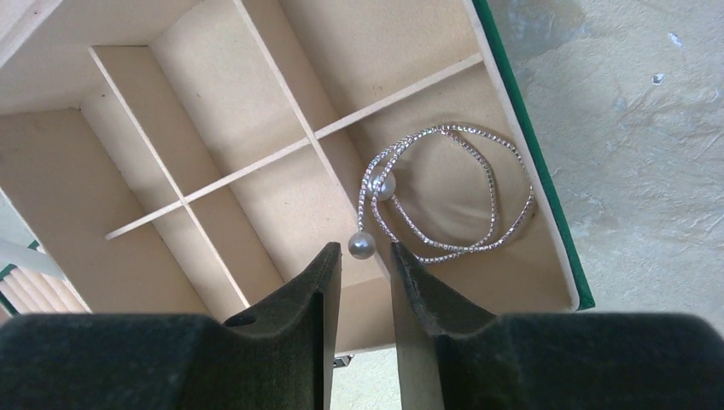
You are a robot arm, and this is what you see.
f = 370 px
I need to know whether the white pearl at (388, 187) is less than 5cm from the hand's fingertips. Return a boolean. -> True
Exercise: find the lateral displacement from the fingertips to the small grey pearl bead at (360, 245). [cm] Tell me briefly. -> Should be 0.2cm left.
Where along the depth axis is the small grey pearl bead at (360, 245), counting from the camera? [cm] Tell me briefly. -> Roughly 15.6cm from the viewpoint.
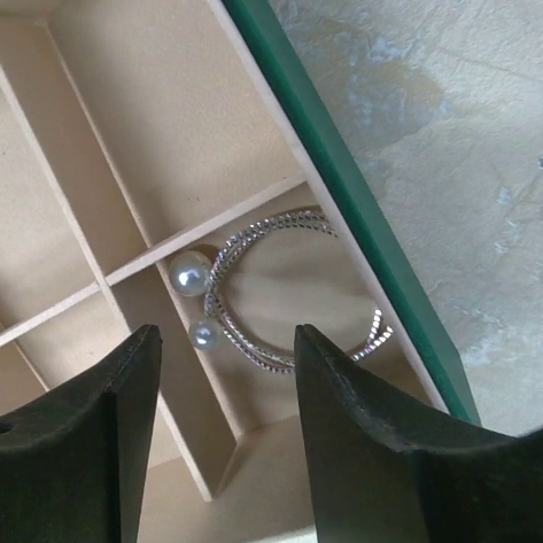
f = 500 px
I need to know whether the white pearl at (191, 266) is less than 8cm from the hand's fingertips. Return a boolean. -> True
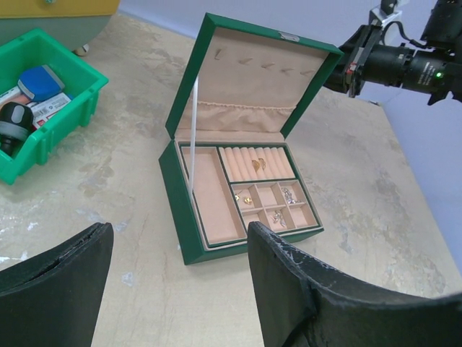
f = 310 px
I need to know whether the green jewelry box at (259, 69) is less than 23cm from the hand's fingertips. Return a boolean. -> False
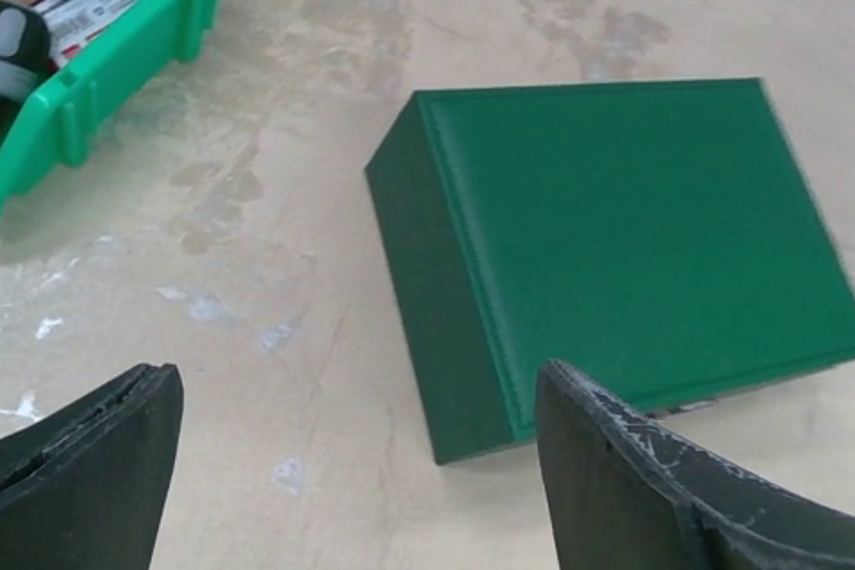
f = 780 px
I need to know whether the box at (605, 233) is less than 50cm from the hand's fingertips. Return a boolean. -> True
